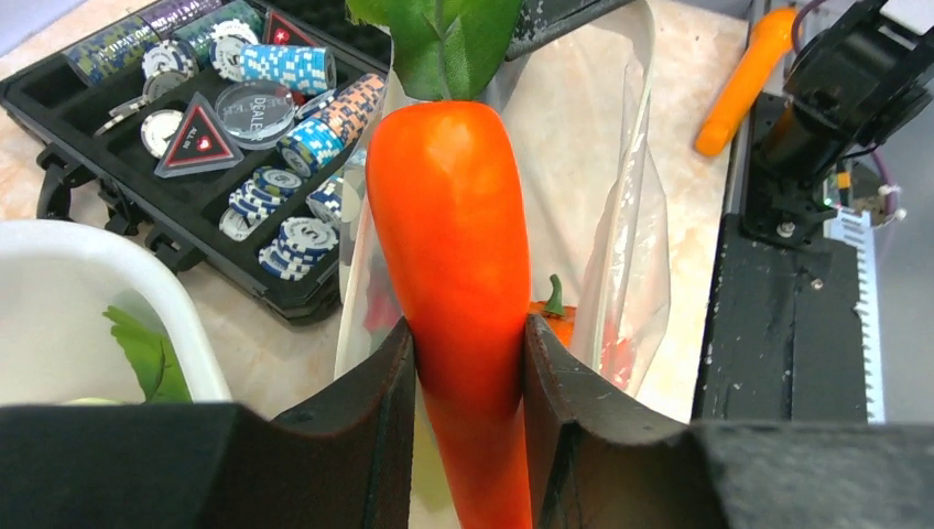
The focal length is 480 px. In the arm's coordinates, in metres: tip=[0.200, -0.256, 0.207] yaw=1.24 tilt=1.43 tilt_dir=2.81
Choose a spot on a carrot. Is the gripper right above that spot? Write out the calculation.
Carrot: at (442, 173)
Where the gripper would land: (474, 326)
Gap right in the picture ~ -0.010 m
Gap up in the picture ~ 0.016 m
Picture right, in the arm's axes = (cos(yaw), sin(yaw)) = (cos(1.24), sin(1.24)) = (0.325, 0.946)
Picture up, in the arm's axes = (-sin(yaw), cos(yaw)) = (-0.946, 0.325)
Move = gap right * picture right + gap up * picture up = -0.010 * (0.325, 0.946) + 0.016 * (-0.946, 0.325) = (-0.018, -0.004) m
Goal = tip + move = (0.200, -0.256) + (-0.018, -0.004) = (0.182, -0.260) m
Distance to move = sqrt((-0.018)**2 + (-0.004)**2) = 0.018 m
Lined up (within 0.02 m)? 0.018 < 0.02, so yes
